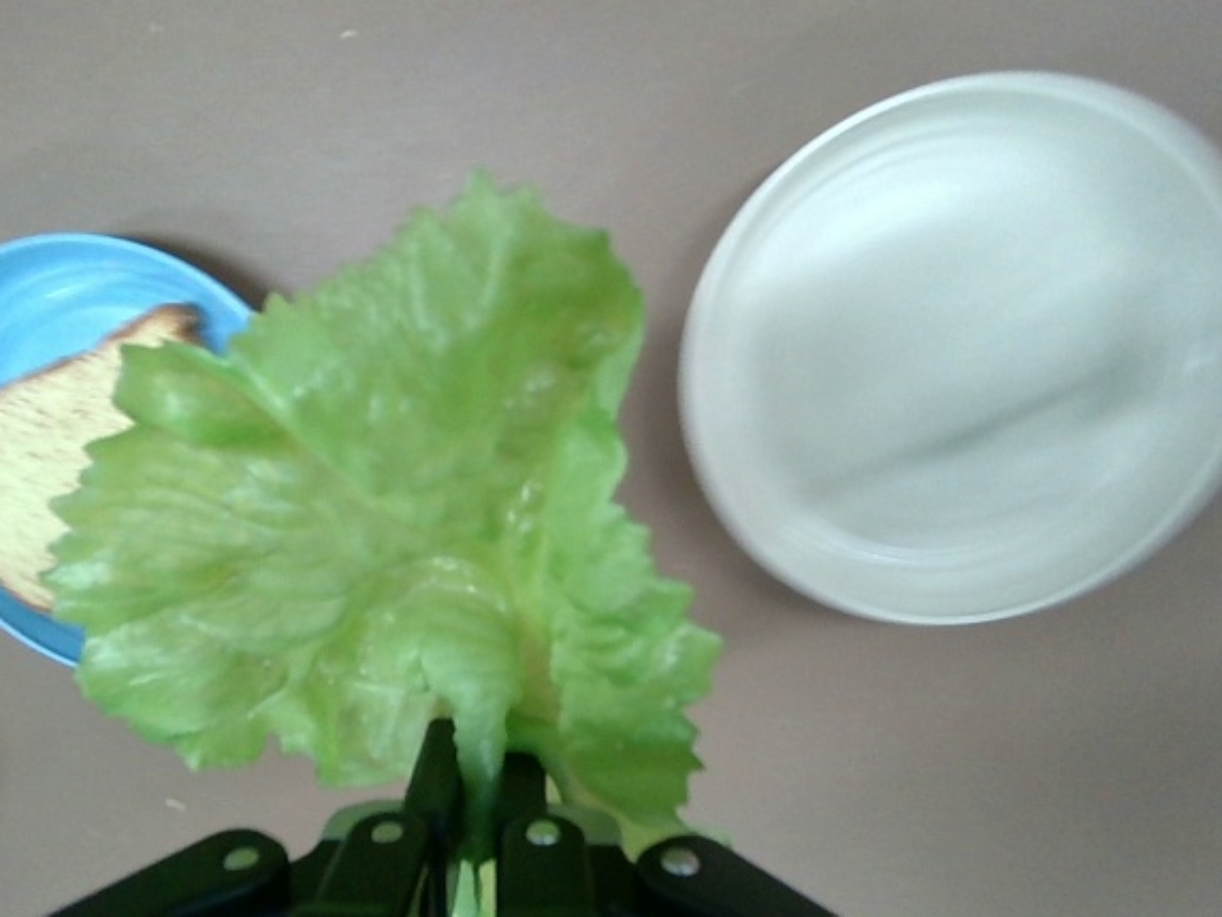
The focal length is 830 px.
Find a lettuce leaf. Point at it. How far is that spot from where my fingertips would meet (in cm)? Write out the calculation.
Where the fingertips would meet: pixel (490, 773), depth ~ 16.4 cm
Lettuce leaf: pixel (352, 532), depth ~ 15.3 cm
Forward = object depth - fingertip depth = 15.3 - 16.4 = -1.1 cm
Right of the fingertips ~ -2.5 cm
Down from the fingertips ~ -4.9 cm
Distance = sqrt(forward**2 + right**2 + down**2) = sqrt((-1.1)**2 + (-2.5)**2 + (-4.9)**2) = 5.6 cm
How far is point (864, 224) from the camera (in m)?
0.311
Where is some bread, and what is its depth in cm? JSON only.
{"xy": [11, 457], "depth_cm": 33.9}
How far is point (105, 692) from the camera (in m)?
0.154
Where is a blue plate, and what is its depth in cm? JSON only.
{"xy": [35, 299], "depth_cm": 34.3}
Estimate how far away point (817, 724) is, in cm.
37.9
